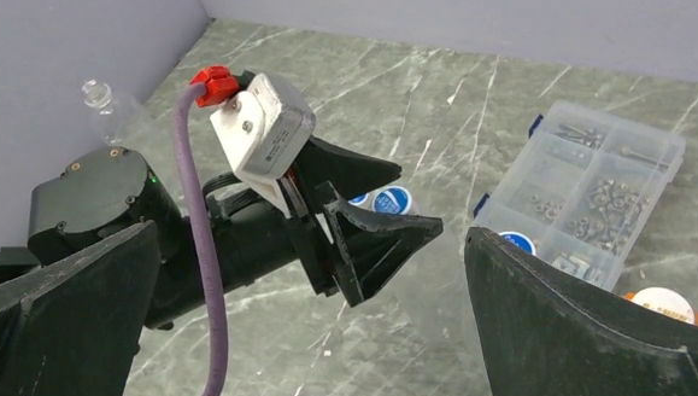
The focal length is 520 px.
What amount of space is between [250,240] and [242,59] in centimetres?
61.9

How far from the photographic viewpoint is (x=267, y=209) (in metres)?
0.317

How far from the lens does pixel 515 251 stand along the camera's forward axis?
122mm

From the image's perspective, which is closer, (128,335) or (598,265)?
(128,335)

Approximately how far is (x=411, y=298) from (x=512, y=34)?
1.216 feet

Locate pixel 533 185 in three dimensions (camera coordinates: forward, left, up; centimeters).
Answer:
(55.4, -19.2, 1.4)

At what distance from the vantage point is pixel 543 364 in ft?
0.322

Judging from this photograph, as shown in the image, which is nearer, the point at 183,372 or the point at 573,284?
the point at 573,284

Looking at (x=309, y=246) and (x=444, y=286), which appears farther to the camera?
(x=444, y=286)

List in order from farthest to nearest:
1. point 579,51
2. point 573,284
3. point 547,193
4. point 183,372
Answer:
1. point 579,51
2. point 183,372
3. point 547,193
4. point 573,284

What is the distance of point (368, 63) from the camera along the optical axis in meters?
0.774

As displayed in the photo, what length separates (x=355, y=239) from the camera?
1.050 ft

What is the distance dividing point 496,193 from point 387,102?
23.4 centimetres

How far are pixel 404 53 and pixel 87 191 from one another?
1.908 feet

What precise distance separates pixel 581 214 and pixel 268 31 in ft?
1.971

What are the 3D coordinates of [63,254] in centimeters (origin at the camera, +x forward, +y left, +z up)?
(26.1, 14.5, -2.9)

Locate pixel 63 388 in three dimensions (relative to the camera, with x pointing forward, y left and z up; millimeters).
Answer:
(99, 55, -36)

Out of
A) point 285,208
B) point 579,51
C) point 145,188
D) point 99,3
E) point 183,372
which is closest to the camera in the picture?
point 145,188

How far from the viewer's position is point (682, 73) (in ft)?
1.984

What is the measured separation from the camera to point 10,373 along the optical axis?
8.2 cm

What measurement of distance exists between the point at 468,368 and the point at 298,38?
0.586m

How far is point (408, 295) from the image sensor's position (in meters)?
0.558

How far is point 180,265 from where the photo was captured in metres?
0.302
